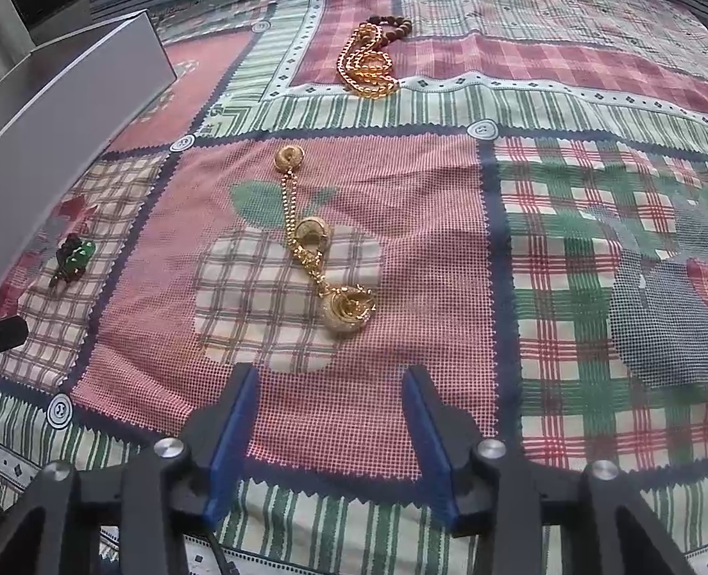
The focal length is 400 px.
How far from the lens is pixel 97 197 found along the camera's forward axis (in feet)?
0.95

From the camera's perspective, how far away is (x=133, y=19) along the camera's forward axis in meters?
0.29

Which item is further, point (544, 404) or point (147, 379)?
point (147, 379)

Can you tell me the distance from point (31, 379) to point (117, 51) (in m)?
0.33

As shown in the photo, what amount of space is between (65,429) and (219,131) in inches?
10.40

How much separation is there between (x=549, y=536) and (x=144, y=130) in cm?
43.9

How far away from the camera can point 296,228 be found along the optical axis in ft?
0.77

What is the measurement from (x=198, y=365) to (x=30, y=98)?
23.76 inches

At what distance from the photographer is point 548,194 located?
0.736 feet

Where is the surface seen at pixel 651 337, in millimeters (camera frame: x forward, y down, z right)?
(163, 28, 158)

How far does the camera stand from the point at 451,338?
7.44 inches

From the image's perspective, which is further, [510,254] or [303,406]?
[510,254]

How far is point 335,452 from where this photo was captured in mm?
165

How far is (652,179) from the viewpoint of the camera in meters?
0.22

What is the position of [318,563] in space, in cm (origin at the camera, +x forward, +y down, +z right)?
(13.6, 11.7, -1.3)

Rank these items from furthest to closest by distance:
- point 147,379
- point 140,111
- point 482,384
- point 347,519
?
point 140,111, point 147,379, point 482,384, point 347,519

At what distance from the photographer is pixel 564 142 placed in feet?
0.80

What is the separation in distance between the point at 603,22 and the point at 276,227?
492mm

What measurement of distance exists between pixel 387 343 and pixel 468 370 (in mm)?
41

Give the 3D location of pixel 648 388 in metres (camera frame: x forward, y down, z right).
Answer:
(0.155, 0.053, 0.151)

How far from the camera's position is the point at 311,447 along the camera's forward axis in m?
0.17

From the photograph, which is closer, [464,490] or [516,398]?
[464,490]

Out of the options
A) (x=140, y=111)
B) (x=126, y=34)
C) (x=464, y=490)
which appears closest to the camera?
(x=464, y=490)
